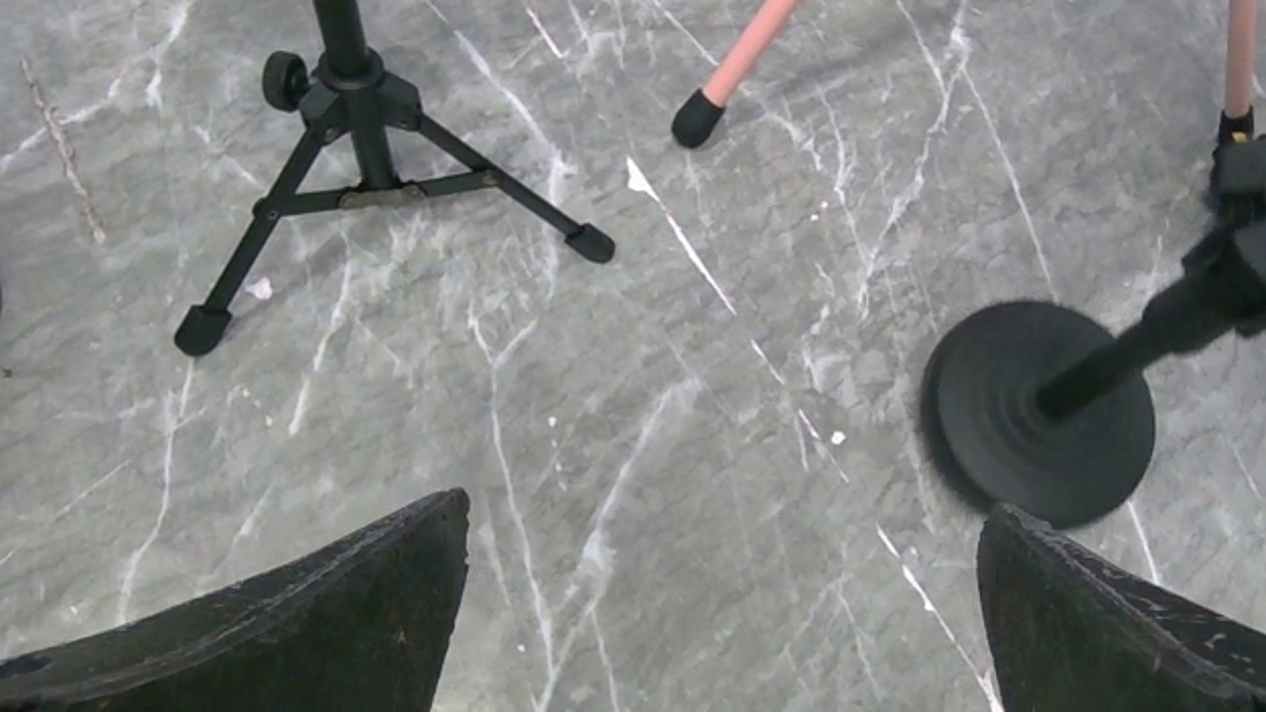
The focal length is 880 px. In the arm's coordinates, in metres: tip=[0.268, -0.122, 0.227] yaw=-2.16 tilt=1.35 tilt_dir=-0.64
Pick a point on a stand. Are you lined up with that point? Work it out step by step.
Stand: at (349, 98)
Going straight down, the gripper lands at: (622, 700)
Gap right in the image ≈ -0.122 m
Gap up in the image ≈ 0.194 m
Image right, in the arm's axes = (cos(yaw), sin(yaw)) = (cos(-2.16), sin(-2.16)) = (-0.556, -0.831)
Image up, in the arm's axes = (-sin(yaw), cos(yaw)) = (0.831, -0.556)
Move = gap right × image right + gap up × image up = -0.122 × (-0.556, -0.831) + 0.194 × (0.831, -0.556) = (0.229, -0.006) m
New position = tip + move = (0.268, -0.122) + (0.229, -0.006) = (0.497, -0.128) m
Distance to move = √(0.229² + (-0.006)²) = 0.229 m
Lined up (within 0.02 m)? 0.229 ≥ 0.02, so no
